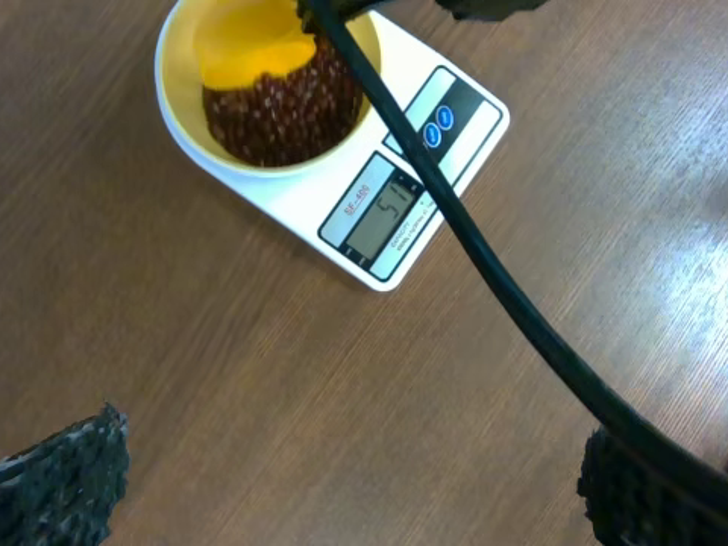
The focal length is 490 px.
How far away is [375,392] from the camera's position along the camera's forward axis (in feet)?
1.071

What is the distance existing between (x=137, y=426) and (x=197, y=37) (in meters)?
0.244

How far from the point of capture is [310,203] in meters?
0.315

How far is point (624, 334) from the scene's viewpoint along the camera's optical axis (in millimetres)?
333

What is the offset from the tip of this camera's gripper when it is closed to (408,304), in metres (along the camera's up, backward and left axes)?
(0.013, -0.237, -0.031)

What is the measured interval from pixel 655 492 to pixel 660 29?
388 mm

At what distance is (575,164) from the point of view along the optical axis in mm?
344

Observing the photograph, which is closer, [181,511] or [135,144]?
[181,511]

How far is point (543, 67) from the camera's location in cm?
35.1

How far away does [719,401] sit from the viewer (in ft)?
1.080

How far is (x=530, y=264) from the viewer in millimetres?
336

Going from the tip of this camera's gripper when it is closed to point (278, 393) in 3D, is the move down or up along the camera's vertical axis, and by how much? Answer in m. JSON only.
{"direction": "down", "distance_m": 0.046}

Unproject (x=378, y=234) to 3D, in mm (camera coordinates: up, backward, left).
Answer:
(25, -319, -9)

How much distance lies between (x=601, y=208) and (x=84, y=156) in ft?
1.187

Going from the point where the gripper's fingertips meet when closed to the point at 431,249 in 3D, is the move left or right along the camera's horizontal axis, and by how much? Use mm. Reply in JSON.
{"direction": "right", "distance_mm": 47}

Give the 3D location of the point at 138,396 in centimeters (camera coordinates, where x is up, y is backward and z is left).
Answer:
(-8.2, -32.4, 14.9)

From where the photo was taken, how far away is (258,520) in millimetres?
317

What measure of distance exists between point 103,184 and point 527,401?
0.324m

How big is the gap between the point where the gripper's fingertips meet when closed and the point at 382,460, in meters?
0.244

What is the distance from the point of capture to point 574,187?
1.123 ft

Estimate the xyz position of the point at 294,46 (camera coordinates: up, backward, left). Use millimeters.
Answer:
(123, -265, 37)

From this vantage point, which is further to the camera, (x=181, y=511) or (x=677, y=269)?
(x=677, y=269)

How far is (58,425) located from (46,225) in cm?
13.5

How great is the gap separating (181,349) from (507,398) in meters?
0.220
